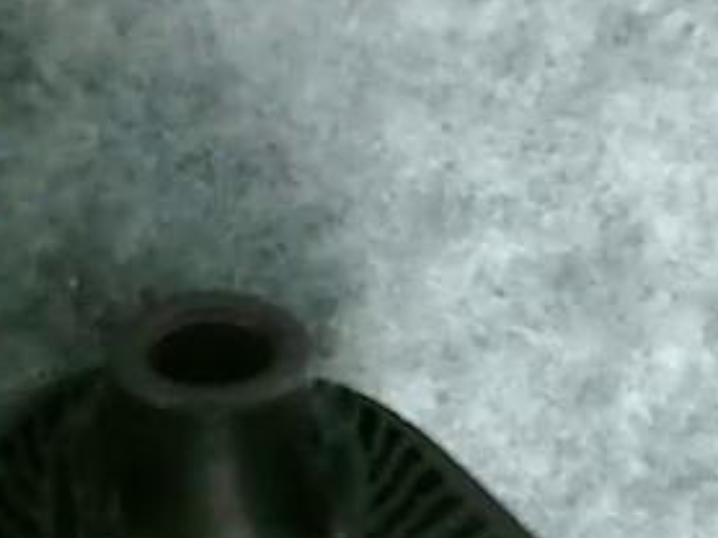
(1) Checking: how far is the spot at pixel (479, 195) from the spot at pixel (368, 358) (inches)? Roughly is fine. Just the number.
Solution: 1
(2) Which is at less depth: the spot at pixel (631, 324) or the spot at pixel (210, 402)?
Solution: spot at pixel (210, 402)
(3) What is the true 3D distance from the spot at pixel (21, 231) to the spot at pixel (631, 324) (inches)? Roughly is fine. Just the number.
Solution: 3
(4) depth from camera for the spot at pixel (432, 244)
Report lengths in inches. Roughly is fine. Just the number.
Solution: 5
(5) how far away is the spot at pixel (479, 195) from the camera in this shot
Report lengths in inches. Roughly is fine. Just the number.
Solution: 5
